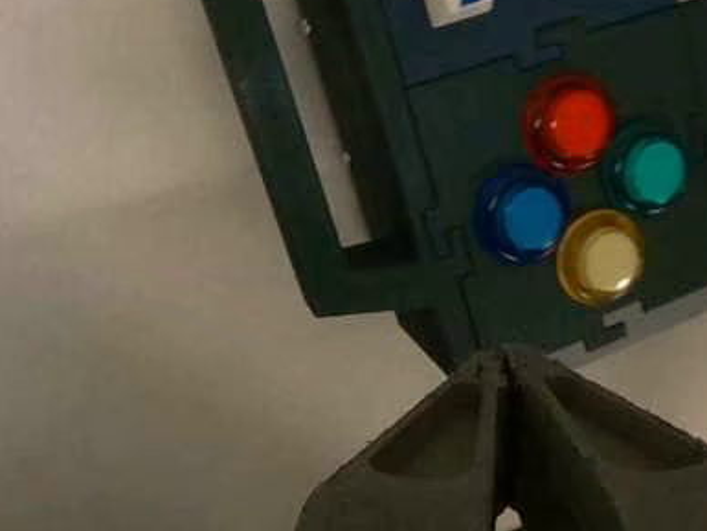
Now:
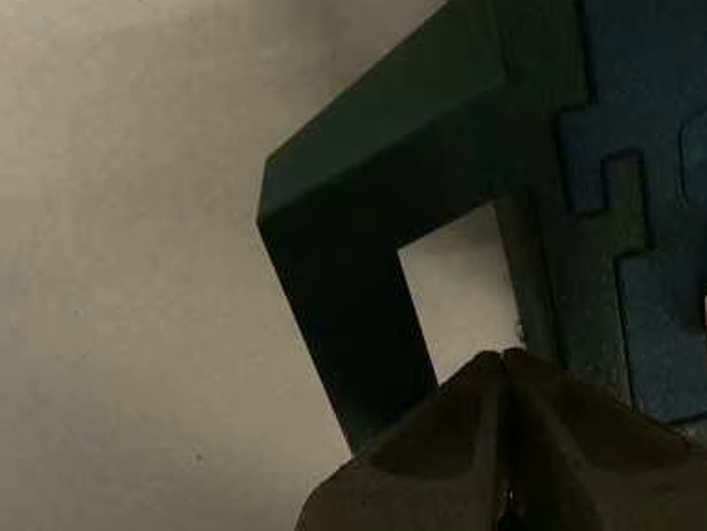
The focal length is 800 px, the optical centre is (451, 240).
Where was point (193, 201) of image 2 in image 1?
[116, 87]
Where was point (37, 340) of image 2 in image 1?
out of view
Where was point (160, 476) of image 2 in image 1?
[81, 341]
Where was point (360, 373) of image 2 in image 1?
[241, 30]
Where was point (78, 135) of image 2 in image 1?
[39, 37]
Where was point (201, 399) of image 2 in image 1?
[117, 261]
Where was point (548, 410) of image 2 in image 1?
on the gripper
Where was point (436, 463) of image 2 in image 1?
on the gripper
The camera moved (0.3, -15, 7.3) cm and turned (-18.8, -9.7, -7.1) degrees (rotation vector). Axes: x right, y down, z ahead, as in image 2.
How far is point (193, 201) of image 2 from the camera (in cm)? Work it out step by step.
In image 1: (116, 87)
Lens distortion: small
Corrected for the turn = (116, 87) rotated by (18.8, 9.7, 7.1) degrees = (273, -234)
Disparity in y = -234 - 201 = -435 px
Pixels from centre = -234 - 240 = -474 px
Depth = (focal length * move down - pixels from centre * move ahead) / disparity = (800 * (-15) - (-474) * 7.3) / (-435) = (-12000 - (-3460.2)) / (-435) = -8539.8 / (-435) = 19.6 cm
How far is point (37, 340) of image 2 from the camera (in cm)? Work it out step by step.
In image 1: out of view, so can't triangulate
Depth by eye ~ 21.2 cm
